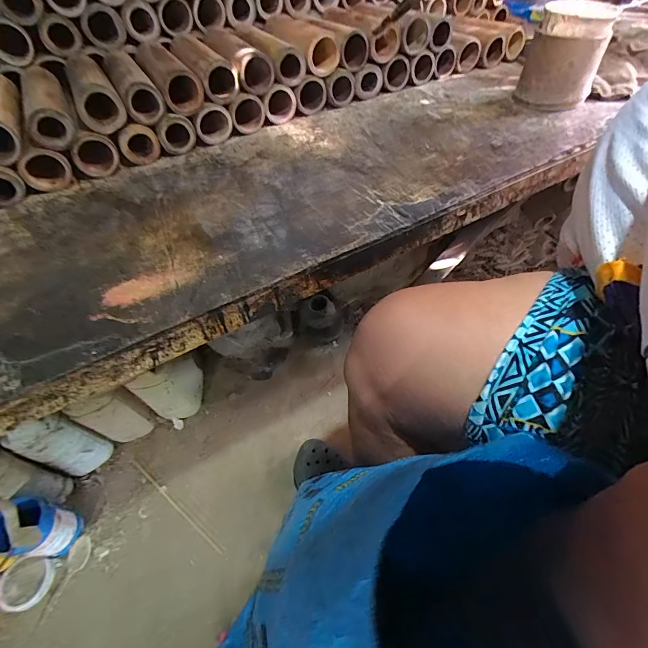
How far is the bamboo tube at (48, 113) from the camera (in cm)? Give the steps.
Opposite edges: (35, 65), (58, 151)
Physical span ≈ 12.1 cm
Span in the image = √((58 − 35)² + (151 − 65)²) = 89 px
Focal length ≈ 370 px
Distance from the camera = focal length × physical span ÷ span in the image = 370 × 12.1 ÷ 89 = 50.3 cm
